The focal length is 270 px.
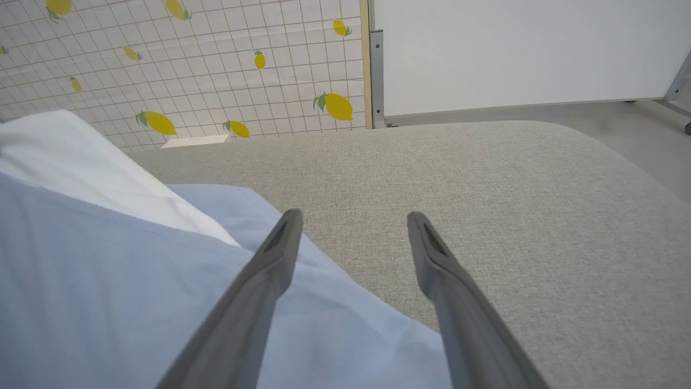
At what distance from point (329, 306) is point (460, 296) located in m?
0.093

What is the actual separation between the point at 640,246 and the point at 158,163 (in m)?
0.479

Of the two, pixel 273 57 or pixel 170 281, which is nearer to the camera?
pixel 170 281

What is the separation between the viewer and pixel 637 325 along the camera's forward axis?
0.145 metres

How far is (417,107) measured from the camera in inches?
39.44

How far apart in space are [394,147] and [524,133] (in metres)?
0.164

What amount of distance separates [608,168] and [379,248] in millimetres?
264

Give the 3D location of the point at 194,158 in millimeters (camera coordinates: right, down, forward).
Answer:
(-192, -45, 335)

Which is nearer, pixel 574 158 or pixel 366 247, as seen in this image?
pixel 366 247

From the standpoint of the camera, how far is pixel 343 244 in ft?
0.656

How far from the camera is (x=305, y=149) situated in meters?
0.330

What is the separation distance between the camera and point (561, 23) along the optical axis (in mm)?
818

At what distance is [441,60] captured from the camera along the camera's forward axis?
2.940ft

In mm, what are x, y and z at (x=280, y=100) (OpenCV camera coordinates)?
(-198, -280, 807)

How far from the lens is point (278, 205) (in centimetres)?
24.1

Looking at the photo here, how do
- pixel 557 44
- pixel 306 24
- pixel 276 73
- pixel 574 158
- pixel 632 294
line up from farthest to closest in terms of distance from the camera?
pixel 557 44 > pixel 276 73 > pixel 306 24 > pixel 574 158 > pixel 632 294

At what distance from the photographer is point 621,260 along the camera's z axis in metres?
0.179

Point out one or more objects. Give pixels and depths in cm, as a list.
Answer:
- bare table [513, 178]: 25.4 cm
- garment [108, 281]: 15.8 cm
